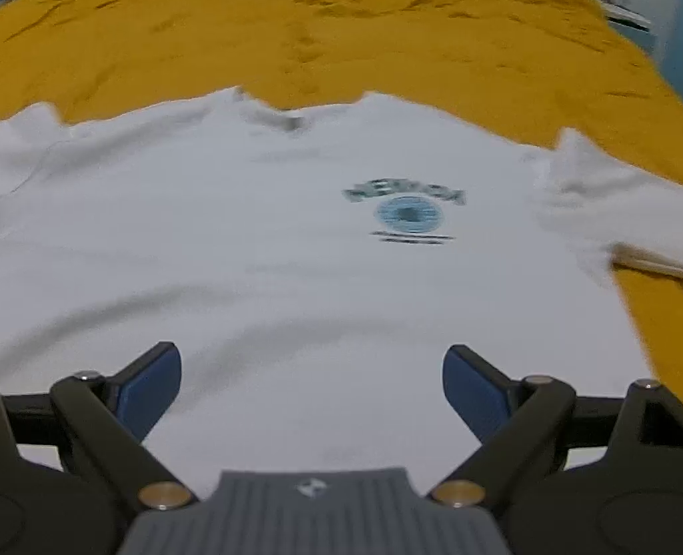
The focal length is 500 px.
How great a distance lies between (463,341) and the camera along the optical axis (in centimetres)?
27.9

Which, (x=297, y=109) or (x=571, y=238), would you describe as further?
(x=297, y=109)

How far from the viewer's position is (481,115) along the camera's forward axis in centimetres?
53.7

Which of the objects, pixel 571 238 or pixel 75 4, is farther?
pixel 75 4

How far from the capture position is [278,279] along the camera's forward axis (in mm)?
311

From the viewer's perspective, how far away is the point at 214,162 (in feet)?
1.392

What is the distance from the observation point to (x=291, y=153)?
0.449 meters

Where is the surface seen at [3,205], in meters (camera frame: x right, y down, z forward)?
(-0.278, -0.054, 0.339)

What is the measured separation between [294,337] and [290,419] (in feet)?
0.180

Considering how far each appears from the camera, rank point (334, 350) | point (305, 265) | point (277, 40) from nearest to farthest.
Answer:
point (334, 350), point (305, 265), point (277, 40)

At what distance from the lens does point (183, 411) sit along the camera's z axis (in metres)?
0.224

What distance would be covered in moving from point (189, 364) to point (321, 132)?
12.23 inches

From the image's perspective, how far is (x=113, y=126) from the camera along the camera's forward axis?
1.479 feet

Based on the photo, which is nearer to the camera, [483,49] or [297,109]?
[297,109]

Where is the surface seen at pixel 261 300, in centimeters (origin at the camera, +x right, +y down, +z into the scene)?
(-4.7, 1.4, 29.1)

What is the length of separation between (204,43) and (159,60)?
10.0 cm

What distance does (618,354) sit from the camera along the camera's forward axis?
26.9 centimetres

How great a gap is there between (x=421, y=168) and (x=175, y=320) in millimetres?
267

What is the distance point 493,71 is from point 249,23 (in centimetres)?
42.9

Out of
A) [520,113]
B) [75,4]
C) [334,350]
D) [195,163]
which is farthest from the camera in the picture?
[75,4]

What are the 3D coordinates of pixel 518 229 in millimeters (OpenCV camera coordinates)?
(140, -36, 375)

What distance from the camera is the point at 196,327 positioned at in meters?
0.267

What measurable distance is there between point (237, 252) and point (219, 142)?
0.174 meters
